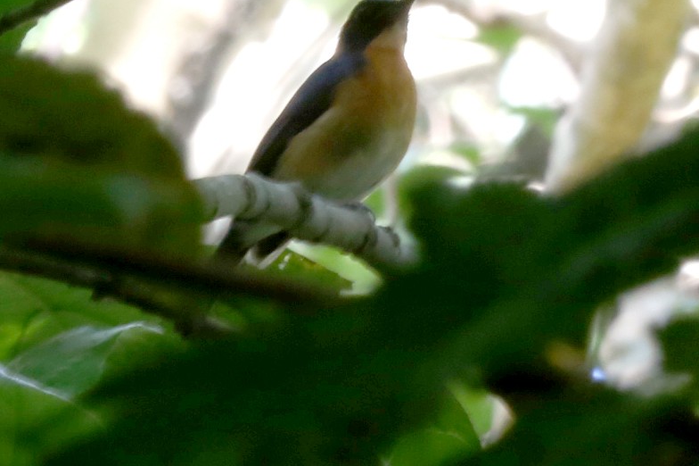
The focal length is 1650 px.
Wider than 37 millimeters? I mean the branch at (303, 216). No.
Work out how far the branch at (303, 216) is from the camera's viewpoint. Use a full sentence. In camera coordinates, the branch at (303, 216) has a depth of 69.7 centimeters.
